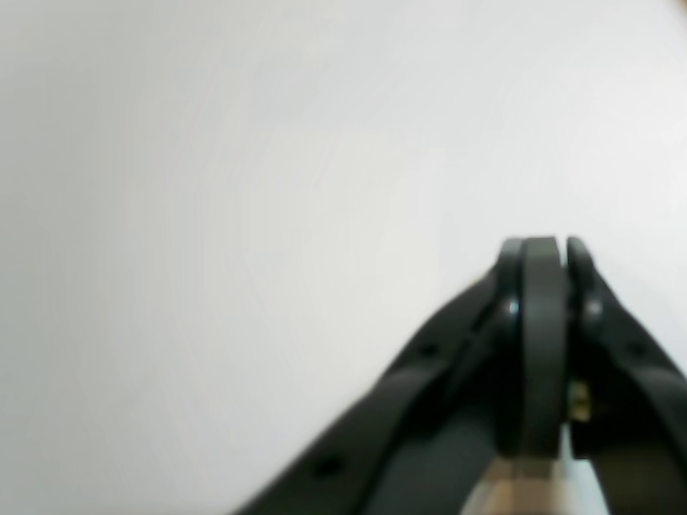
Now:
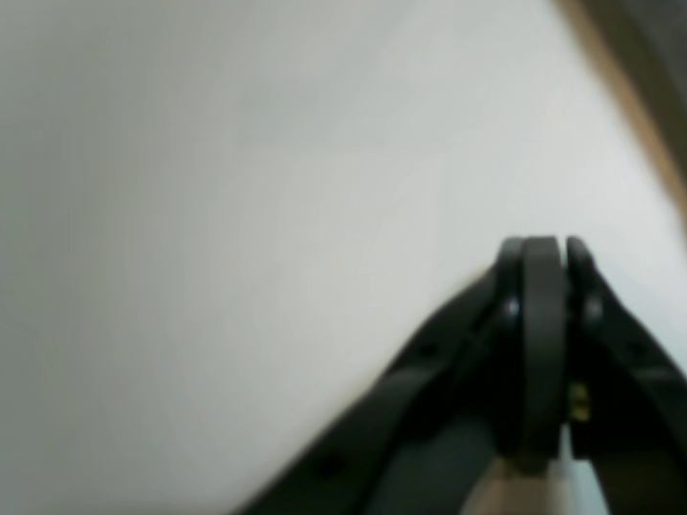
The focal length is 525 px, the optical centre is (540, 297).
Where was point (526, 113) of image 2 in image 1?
[596, 25]
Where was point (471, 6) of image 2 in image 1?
out of view
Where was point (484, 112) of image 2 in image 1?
[553, 27]
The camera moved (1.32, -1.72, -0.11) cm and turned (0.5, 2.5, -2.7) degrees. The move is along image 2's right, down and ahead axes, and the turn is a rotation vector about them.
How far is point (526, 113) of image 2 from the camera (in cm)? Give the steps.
Match in image 1: (596, 25)
Lens distortion: small
Corrected for the turn = (596, 25) rotated by (-0.5, -2.5, 2.7) degrees = (585, 34)
Disparity in y = 34 - 113 = -79 px
Pixels from centre = 34 - 297 = -263 px
Depth = (focal length * move down - pixels from centre * move ahead) / disparity = (525 * (-1.72) - (-263) * (-0.11)) / (-79) = (-903 - 28.93) / (-79) = -931.93 / (-79) = 11.8 cm
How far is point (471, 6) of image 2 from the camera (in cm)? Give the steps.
Match in image 1: out of view, so can't triangulate
Depth by eye ~ 11.9 cm
